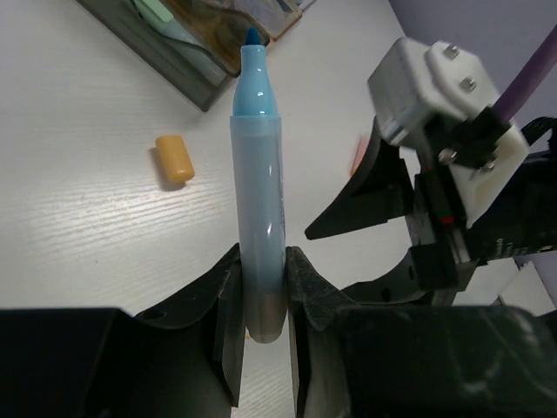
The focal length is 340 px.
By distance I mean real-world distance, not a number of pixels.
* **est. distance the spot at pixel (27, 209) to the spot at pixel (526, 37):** 788mm
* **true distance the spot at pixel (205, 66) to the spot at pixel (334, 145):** 196mm
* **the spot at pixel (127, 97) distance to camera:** 296mm
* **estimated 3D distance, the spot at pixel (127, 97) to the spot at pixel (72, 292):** 169mm
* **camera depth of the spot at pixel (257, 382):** 278mm
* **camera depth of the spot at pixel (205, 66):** 313mm
